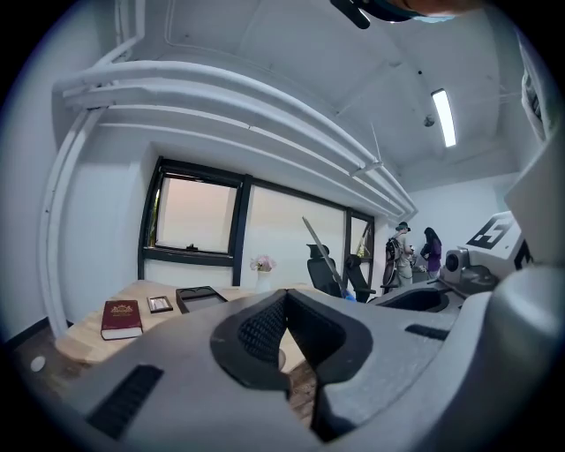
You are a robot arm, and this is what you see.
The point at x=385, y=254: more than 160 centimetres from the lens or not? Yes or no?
yes
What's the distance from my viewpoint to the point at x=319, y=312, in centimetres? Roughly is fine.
7 centimetres
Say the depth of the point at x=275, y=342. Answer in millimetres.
76 millimetres
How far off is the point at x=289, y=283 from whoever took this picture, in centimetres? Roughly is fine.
153 centimetres
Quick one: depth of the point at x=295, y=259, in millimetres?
1602 millimetres
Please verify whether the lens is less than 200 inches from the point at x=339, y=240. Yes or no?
yes
